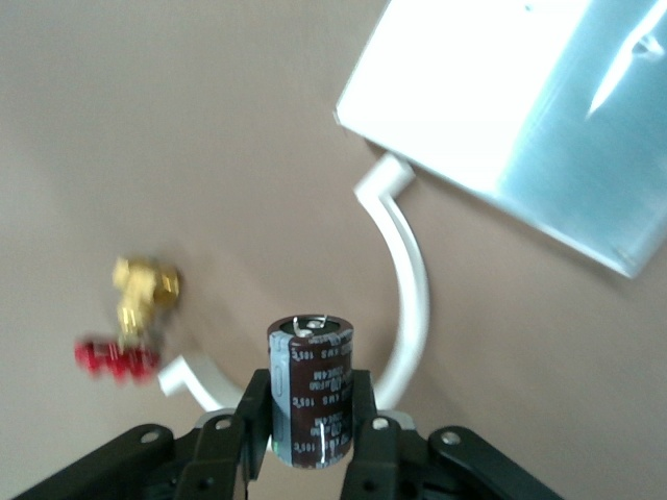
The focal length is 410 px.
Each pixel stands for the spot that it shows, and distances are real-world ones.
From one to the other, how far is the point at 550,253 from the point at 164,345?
0.245m

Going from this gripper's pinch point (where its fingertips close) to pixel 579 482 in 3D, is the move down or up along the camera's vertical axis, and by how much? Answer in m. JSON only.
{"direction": "down", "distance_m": 0.045}

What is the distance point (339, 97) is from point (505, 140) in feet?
0.321

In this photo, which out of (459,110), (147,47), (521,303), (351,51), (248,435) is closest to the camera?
(248,435)

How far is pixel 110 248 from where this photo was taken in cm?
28.9

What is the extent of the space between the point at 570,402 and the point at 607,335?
1.39 inches

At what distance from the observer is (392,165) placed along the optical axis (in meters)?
0.183

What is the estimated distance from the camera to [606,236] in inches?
5.67

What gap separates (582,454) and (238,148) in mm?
240

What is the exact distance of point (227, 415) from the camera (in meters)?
0.122

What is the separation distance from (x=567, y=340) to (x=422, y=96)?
0.127 meters

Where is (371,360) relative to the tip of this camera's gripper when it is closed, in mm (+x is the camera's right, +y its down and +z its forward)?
(29, -4, 57)

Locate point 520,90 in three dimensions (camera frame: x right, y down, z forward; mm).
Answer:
(69, -61, 150)

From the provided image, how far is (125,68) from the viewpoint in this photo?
270mm

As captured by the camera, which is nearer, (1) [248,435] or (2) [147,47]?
(1) [248,435]

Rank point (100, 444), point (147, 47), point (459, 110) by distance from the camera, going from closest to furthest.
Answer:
point (459, 110)
point (147, 47)
point (100, 444)

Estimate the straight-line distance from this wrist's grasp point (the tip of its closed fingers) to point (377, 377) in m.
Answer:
0.066

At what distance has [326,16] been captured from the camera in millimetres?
214

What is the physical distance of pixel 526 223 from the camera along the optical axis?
187mm

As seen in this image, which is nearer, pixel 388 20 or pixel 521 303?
pixel 388 20

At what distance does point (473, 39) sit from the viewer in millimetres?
154

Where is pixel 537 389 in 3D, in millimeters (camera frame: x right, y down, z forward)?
(95, 64, 191)

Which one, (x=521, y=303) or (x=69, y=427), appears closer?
(x=521, y=303)

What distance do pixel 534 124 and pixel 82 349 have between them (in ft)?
0.907

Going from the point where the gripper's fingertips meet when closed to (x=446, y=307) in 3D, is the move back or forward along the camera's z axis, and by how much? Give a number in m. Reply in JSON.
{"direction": "forward", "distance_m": 0.039}

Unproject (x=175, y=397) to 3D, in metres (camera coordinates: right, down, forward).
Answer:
(-0.112, 0.099, 0.278)

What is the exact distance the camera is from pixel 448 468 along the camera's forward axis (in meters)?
0.102
